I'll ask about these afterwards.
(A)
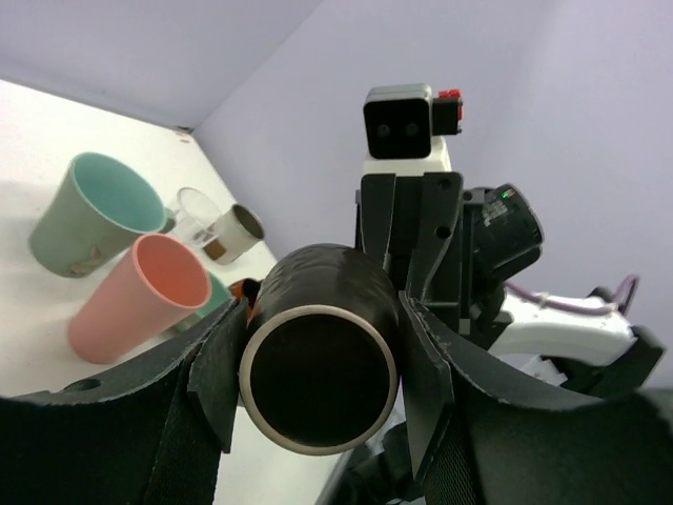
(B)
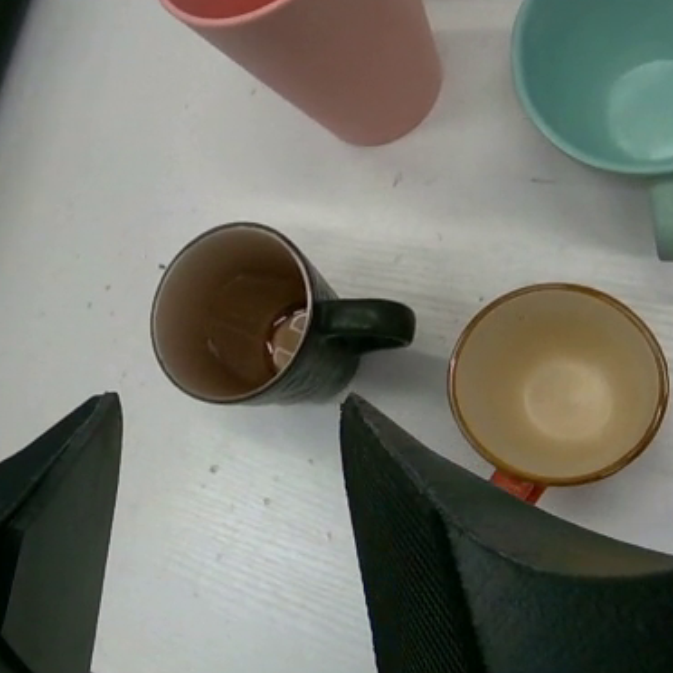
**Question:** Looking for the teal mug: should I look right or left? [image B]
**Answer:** Right.

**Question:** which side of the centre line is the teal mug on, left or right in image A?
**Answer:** Left.

